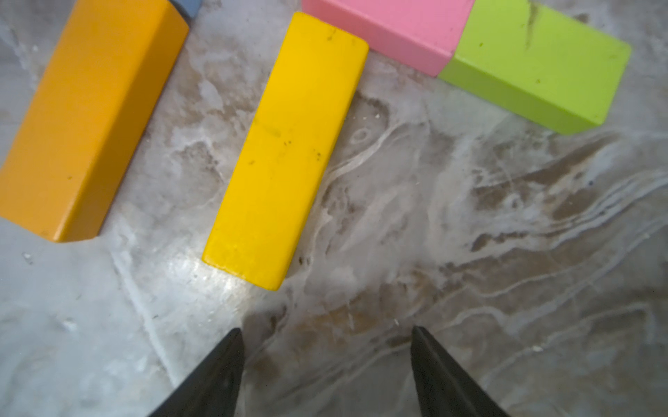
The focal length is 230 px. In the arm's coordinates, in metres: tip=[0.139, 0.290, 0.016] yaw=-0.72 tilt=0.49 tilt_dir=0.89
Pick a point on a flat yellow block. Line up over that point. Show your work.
Flat yellow block: pixel (286, 151)
Going straight down, the gripper lands at: (330, 336)
Gap right in the image ~ -0.015 m
Gap up in the image ~ 0.069 m
Image right, in the arm's axes = (cos(yaw), sin(yaw)) = (cos(-0.72), sin(-0.72)) = (0.752, -0.659)
Image up, in the arm's axes = (-sin(yaw), cos(yaw)) = (0.659, 0.752)
Move = gap right * image right + gap up * image up = -0.015 * (0.752, -0.659) + 0.069 * (0.659, 0.752) = (0.034, 0.062) m
Goal = tip + move = (0.139, 0.290) + (0.034, 0.062) = (0.173, 0.352) m
Length of the move = sqrt(0.034**2 + 0.062**2) = 0.071 m
Lined up before moving (within 0.02 m)? 0.071 >= 0.02, so no
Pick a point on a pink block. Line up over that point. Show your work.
Pink block: pixel (390, 28)
Going straight down, the gripper lands at: (330, 336)
Gap right in the image ~ 0.021 m
Gap up in the image ~ 0.111 m
Image right, in the arm's axes = (cos(yaw), sin(yaw)) = (cos(-0.72), sin(-0.72)) = (0.752, -0.659)
Image up, in the arm's axes = (-sin(yaw), cos(yaw)) = (0.659, 0.752)
Move = gap right * image right + gap up * image up = 0.021 * (0.752, -0.659) + 0.111 * (0.659, 0.752) = (0.089, 0.070) m
Goal = tip + move = (0.139, 0.290) + (0.089, 0.070) = (0.228, 0.360) m
Length of the move = sqrt(0.089**2 + 0.070**2) = 0.113 m
Lined up before moving (within 0.02 m)? 0.113 >= 0.02, so no
